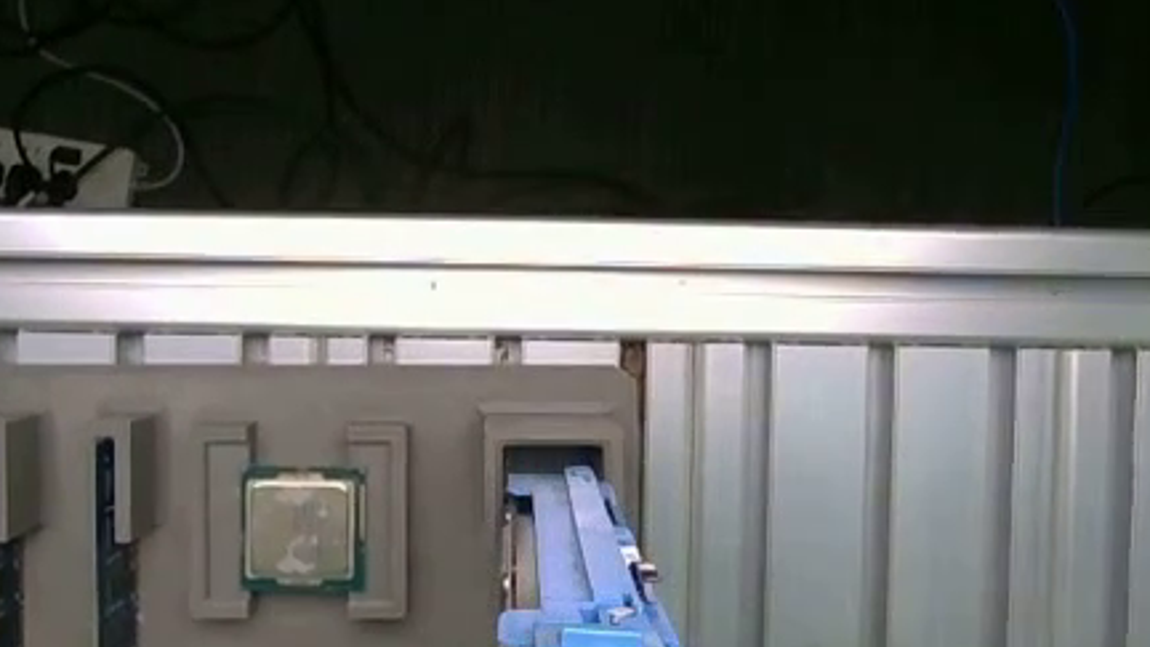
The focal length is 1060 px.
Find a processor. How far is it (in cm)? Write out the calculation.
Position in the image: (304, 533)
Opposite edges: (243, 529), (363, 529)
Size in the image = 363 − 243 = 120 px
Real size ≈ 3.6 cm
Depth = focal length × real size / size in the image = 1060 × 3.6 / 120 = 31.8 cm
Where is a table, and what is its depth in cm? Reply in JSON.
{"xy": [1010, 560], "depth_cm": 33.9}
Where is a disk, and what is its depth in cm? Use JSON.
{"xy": [584, 560], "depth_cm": 18.5}
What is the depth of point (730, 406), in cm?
33.6
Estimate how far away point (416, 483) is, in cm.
32.4
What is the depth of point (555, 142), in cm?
116.1
